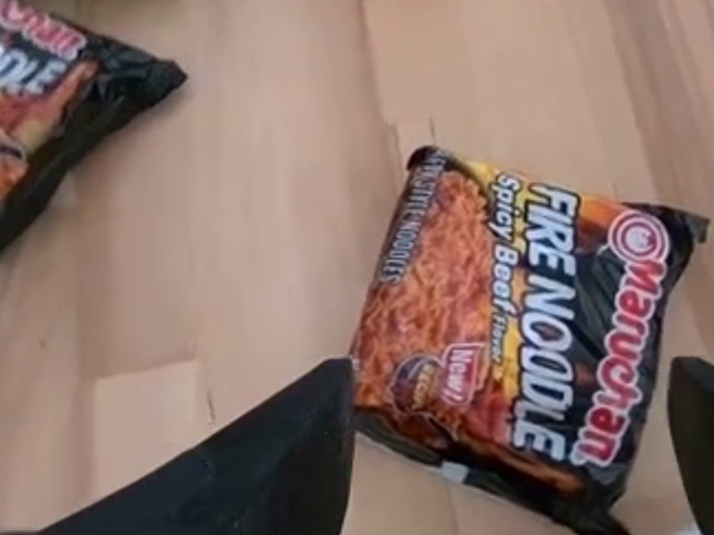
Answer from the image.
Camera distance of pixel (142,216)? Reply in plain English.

Looks like 32.2 centimetres.

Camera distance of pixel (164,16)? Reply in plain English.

Looks like 35.6 centimetres.

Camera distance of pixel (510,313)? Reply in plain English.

Looks like 25.2 centimetres.

